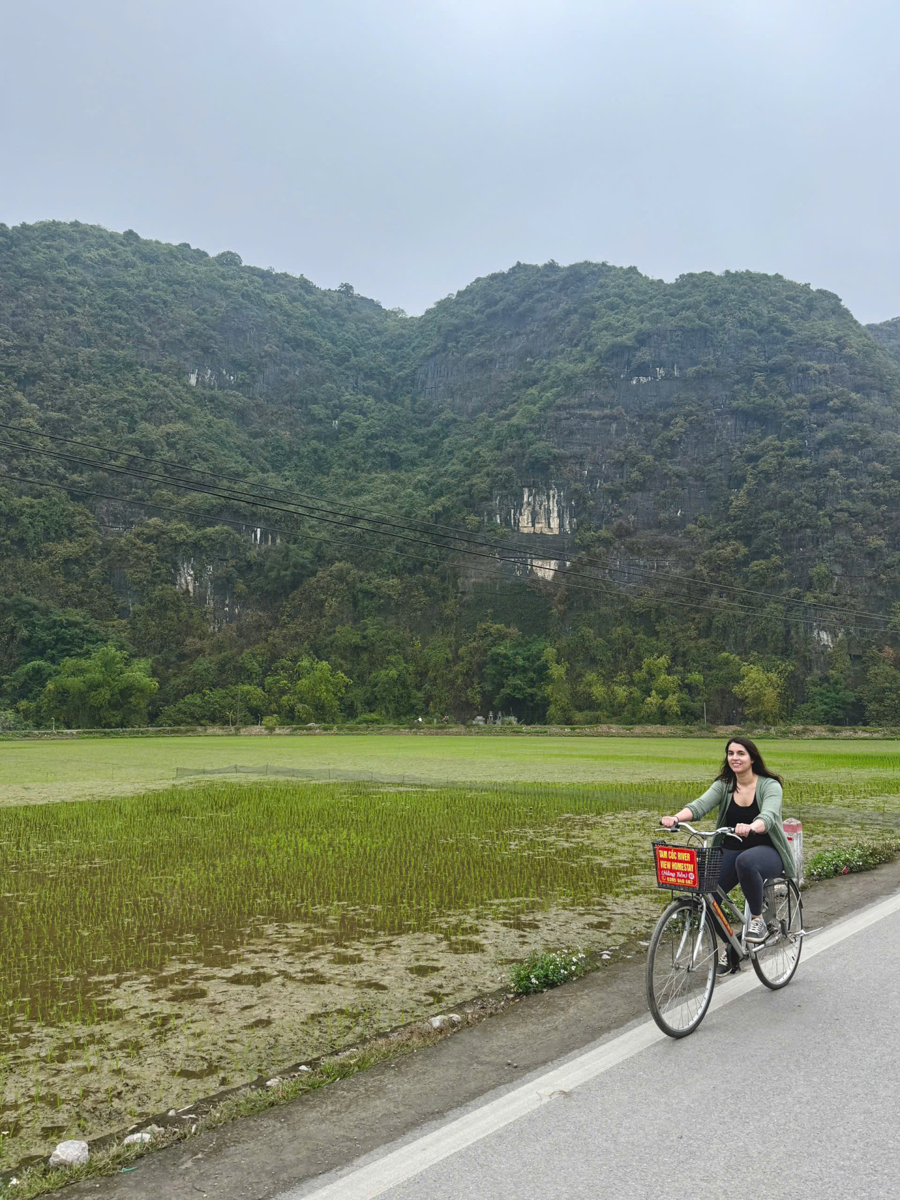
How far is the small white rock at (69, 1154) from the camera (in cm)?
292.0
